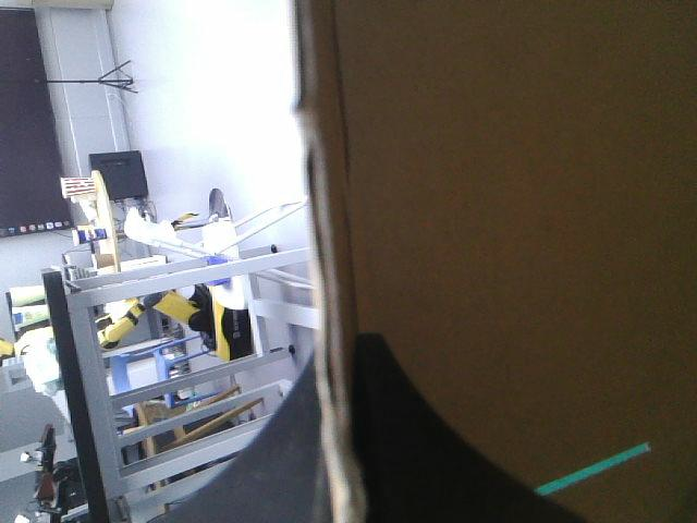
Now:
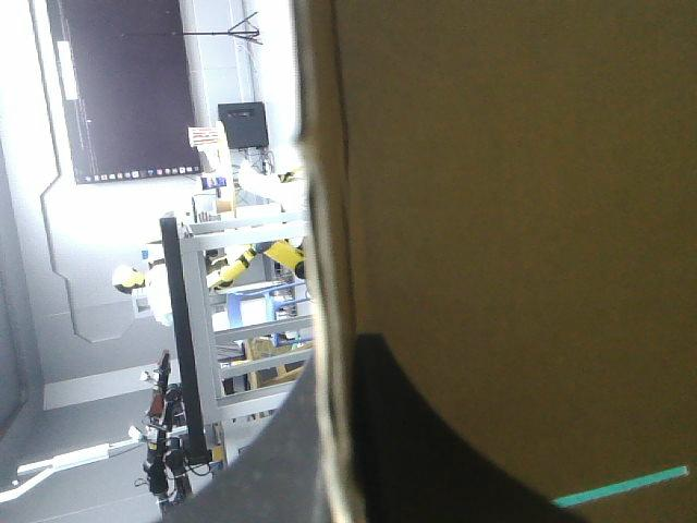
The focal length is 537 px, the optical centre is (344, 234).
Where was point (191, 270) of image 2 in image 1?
[81, 329]
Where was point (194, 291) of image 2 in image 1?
[86, 351]
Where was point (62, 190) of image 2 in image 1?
out of view
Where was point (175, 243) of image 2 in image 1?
[62, 300]
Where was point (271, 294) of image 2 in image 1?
[161, 352]
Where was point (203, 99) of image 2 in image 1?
[71, 149]
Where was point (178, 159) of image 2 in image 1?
[44, 214]
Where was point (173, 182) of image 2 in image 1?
[40, 239]
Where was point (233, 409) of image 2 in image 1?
[137, 478]
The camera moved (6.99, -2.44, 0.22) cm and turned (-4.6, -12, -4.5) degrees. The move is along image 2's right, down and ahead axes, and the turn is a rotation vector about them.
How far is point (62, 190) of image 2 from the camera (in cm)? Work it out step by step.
Same point in image 1: out of view, so can't triangulate
Depth by eye ~ 605.6 cm
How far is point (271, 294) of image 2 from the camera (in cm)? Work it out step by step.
Same point in image 1: (161, 352)
Lens distortion: small
Corrected for the turn = (161, 352) rotated by (4.6, 12, 4.5) degrees = (275, 293)
Parallax in x = 275 - 271 = 4 px, too small to triangulate
Depth by eye ~ 634.6 cm
